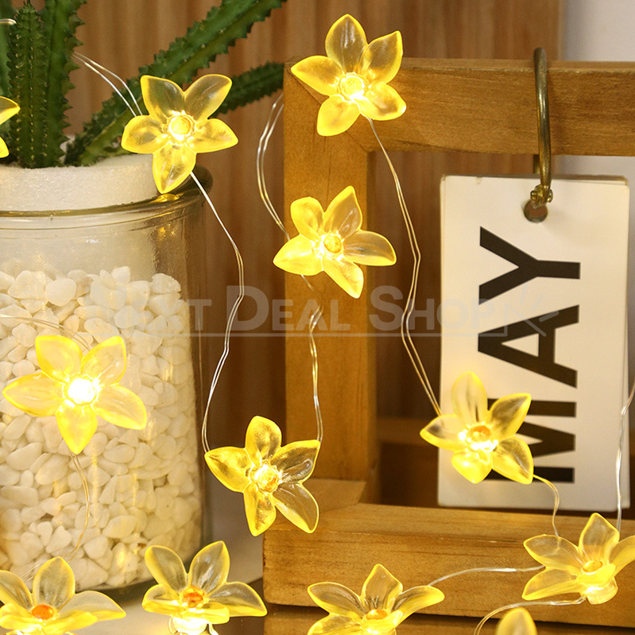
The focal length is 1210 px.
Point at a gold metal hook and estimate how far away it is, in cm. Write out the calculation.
Pixel: (544, 143)
Edge pixels: (540, 221), (542, 49)
Span in the image = sqrt((542 - 540)**2 + (221 - 49)**2) = 172 px
True span ~ 5.6 cm
Depth = focal length * true span / span in the image = 1210 * 5.6 / 172 = 39.4 cm
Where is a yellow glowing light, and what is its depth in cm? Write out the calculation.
Pixel: (353, 77)
Edge pixels: (337, 133), (361, 26)
Span in the image = sqrt((361 - 337)**2 + (133 - 26)**2) = 110 px
True span ~ 3.4 cm
Depth = focal length * true span / span in the image = 1210 * 3.4 / 110 = 37.4 cm
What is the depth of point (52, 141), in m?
0.397
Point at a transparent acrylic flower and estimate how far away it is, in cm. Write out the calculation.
Pixel: (334, 241)
Edge pixels: (296, 227), (394, 262)
Span in the image = sqrt((394 - 296)**2 + (262 - 227)**2) = 104 px
True span ~ 3.3 cm
Depth = focal length * true span / span in the image = 1210 * 3.3 / 104 = 38.4 cm
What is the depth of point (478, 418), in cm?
40.6
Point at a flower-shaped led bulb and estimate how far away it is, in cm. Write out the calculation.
Pixel: (79, 388)
Edge pixels: (12, 381), (142, 404)
Span in the image = sqrt((142 - 12)**2 + (404 - 381)**2) = 132 px
True span ~ 4.0 cm
Depth = focal length * true span / span in the image = 1210 * 4.0 / 132 = 36.7 cm
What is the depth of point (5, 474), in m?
0.386
